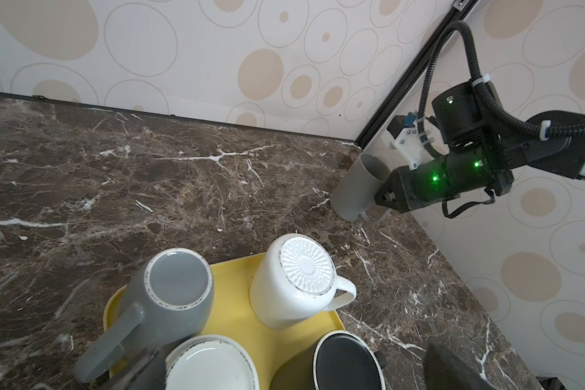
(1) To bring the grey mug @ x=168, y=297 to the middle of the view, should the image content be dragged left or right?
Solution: right
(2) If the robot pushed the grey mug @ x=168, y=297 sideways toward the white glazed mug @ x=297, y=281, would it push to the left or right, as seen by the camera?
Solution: right
